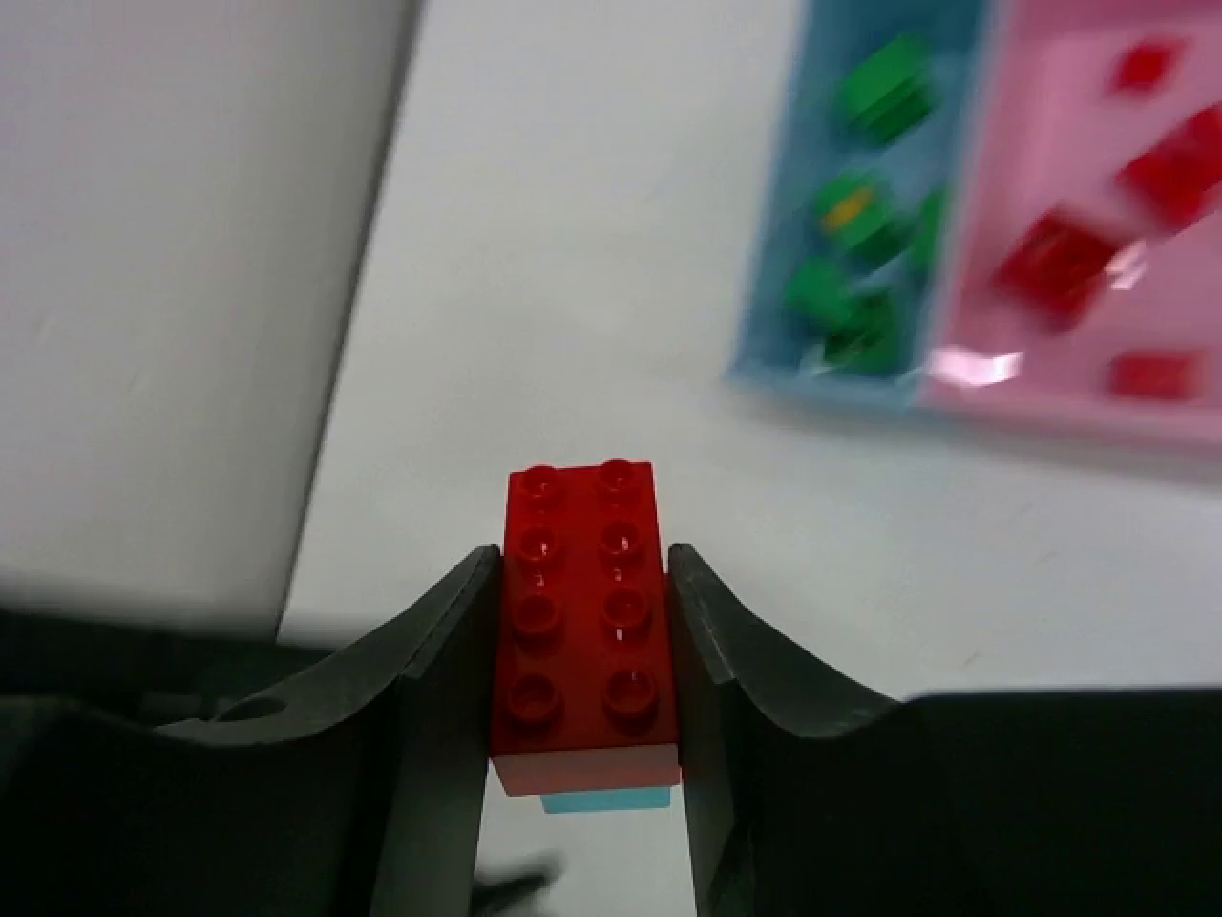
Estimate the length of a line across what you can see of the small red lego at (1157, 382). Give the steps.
Physical size ~ 1.7 cm
Edges: (1157, 352), (1157, 400)
Apparent size = 400 - 352 = 48 px
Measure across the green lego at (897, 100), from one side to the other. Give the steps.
Physical size ~ 3.5 cm
Edges: (869, 59), (915, 125)
Apparent size = sqrt((915 - 869)**2 + (125 - 59)**2) = 80 px
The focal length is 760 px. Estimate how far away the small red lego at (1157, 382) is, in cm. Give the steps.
Depth = focal length * physical size / apparent size = 760 * 1.7 / 48 = 26.9 cm
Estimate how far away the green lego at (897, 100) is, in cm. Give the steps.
Depth = focal length * physical size / apparent size = 760 * 3.5 / 80 = 33.2 cm
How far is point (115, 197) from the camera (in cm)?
49.7
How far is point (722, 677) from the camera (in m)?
0.082
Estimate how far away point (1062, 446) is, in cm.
28.8
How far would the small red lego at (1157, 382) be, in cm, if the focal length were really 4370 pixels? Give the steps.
Depth = focal length * physical size / apparent size = 4370 * 1.7 / 48 = 154.8 cm
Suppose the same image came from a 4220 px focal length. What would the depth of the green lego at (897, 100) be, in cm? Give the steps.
Depth = focal length * physical size / apparent size = 4220 * 3.5 / 80 = 184.6 cm
